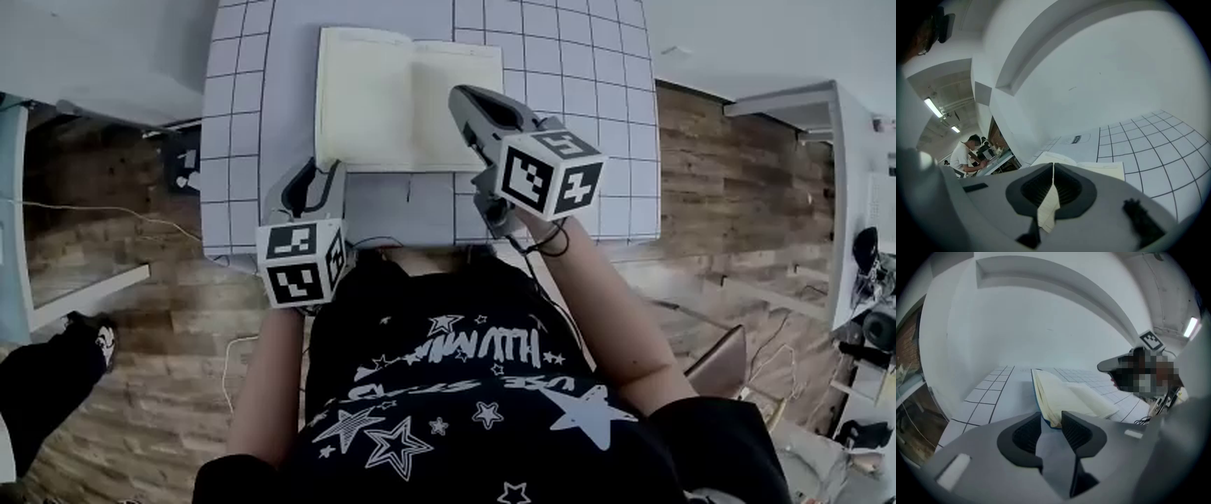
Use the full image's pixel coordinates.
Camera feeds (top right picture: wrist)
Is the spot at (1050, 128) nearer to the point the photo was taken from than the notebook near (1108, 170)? no
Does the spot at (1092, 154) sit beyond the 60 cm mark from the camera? no
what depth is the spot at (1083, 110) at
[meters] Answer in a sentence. From the viewpoint of this photo, the spot at (1083, 110) is 0.428 m away.
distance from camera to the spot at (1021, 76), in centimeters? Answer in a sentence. The spot at (1021, 76) appears at a camera distance of 54.8 cm.
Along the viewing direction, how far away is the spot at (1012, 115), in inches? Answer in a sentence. The camera sees the spot at (1012, 115) at a depth of 26.2 in.
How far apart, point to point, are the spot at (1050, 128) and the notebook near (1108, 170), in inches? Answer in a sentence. The direct distance between the spot at (1050, 128) and the notebook near (1108, 170) works out to 20.3 in.
